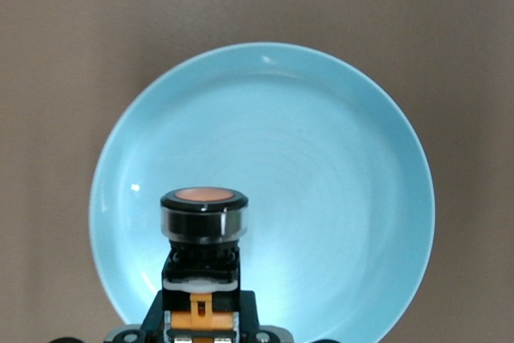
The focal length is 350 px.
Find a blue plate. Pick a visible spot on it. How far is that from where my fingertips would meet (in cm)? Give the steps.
Where the fingertips would meet: pixel (204, 322), depth ≈ 16.4 cm
Blue plate: pixel (279, 122), depth ≈ 19.7 cm
Ahead = object depth − fingertip depth = 19.7 − 16.4 = 3.3 cm
Right of the fingertips ≈ 4.0 cm
Down from the fingertips ≈ -10.0 cm
Total distance = √(ahead² + right² + down²) = √(3.3² + 4.0² + (-10.0)²) = 11.3 cm
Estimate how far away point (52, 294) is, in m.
0.203
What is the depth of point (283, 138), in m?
0.198
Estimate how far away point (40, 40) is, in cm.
19.4
